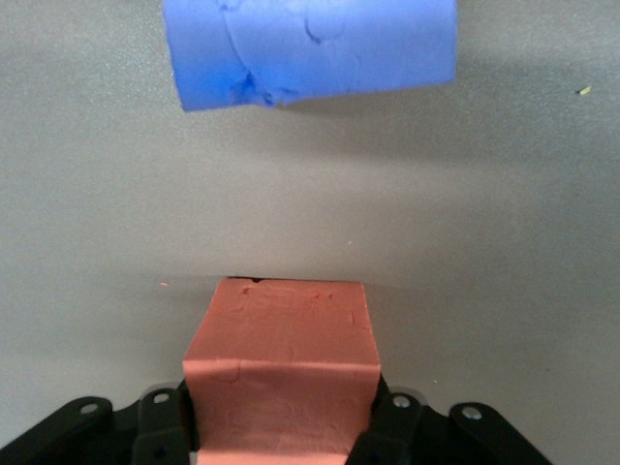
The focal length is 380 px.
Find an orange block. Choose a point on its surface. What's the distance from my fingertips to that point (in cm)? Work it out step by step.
Where the fingertips would meet: pixel (289, 378), depth ≈ 16.4 cm
Orange block: pixel (281, 363), depth ≈ 11.1 cm
Ahead = object depth - fingertip depth = 11.1 - 16.4 = -5.3 cm
Right of the fingertips ≈ 0.1 cm
Down from the fingertips ≈ -2.5 cm
Straight-line distance = √(ahead² + right² + down²) = √((-5.3)² + 0.1² + (-2.5)²) = 5.9 cm
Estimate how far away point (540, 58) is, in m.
0.128
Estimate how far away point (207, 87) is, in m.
0.082
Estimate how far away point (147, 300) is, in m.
0.176
